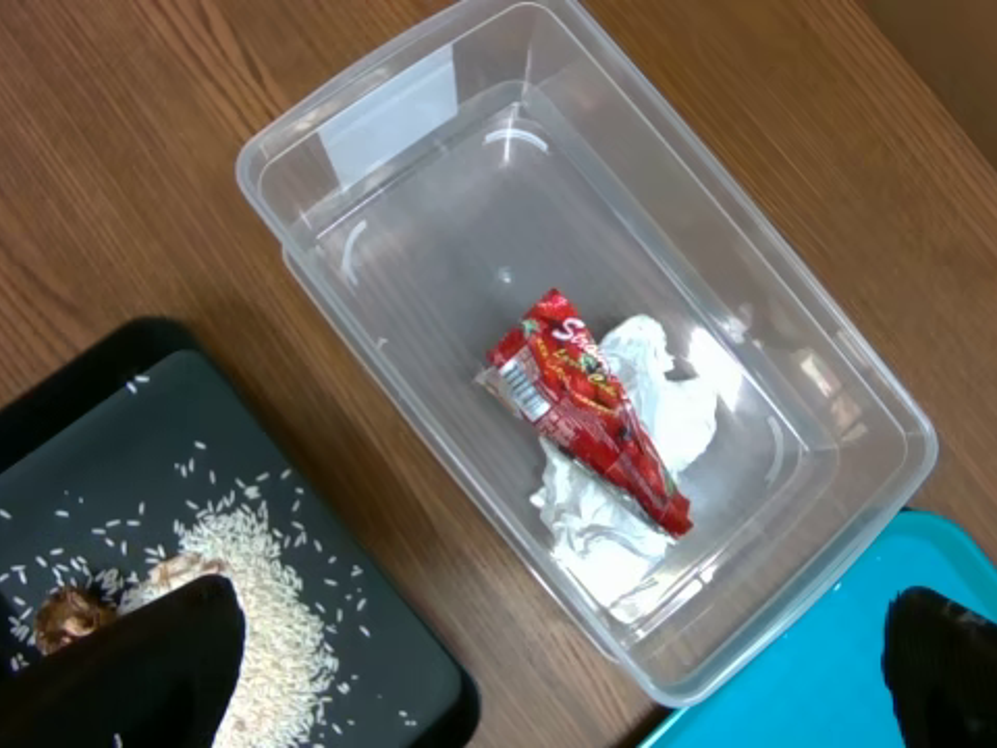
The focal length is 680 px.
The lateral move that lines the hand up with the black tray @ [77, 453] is twenty-six centimetres left.
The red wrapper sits twenty-four centimetres from the gripper's fingertips.
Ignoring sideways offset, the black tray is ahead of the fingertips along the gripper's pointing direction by twenty-three centimetres.
